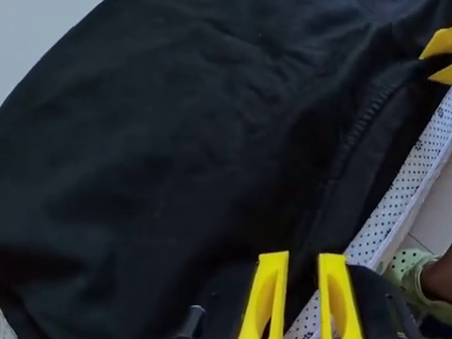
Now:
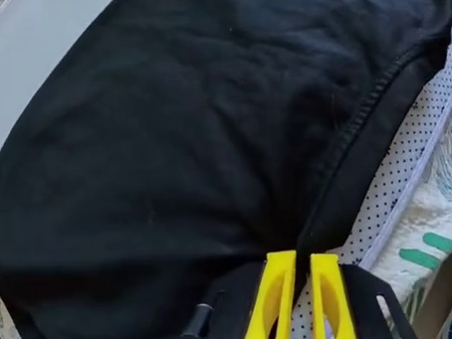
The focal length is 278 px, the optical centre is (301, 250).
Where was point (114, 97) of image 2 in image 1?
[128, 80]
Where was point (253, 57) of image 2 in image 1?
[276, 66]
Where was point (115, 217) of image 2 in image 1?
[120, 204]
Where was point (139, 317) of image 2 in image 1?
[137, 308]
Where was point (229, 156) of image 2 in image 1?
[244, 162]
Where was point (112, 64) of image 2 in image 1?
[128, 43]
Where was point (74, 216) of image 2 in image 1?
[73, 196]
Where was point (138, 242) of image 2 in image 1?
[142, 233]
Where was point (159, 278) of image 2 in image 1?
[161, 272]
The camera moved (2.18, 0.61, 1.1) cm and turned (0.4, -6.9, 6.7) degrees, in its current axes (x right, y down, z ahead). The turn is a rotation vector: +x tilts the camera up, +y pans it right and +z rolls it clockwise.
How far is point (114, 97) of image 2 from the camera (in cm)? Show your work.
Same point in image 1: (128, 80)
Lens distortion: too large to triangulate
Depth by eye: about 17.3 cm
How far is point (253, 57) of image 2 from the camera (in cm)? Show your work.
Same point in image 1: (276, 66)
Lens distortion: too large to triangulate
Depth by eye: about 16.5 cm
